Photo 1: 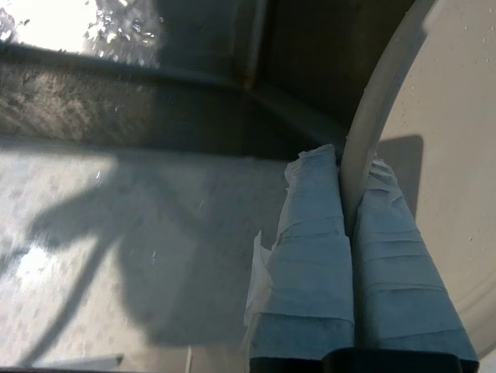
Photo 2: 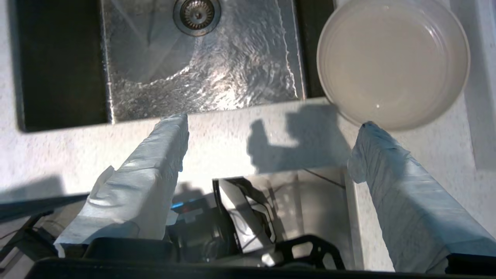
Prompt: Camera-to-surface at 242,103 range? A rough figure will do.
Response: The camera is 57cm from the surface at 242,103.

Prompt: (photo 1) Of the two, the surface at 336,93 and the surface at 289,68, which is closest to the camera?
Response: That's the surface at 336,93.

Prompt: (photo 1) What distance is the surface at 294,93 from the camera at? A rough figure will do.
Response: Looks like 33cm.

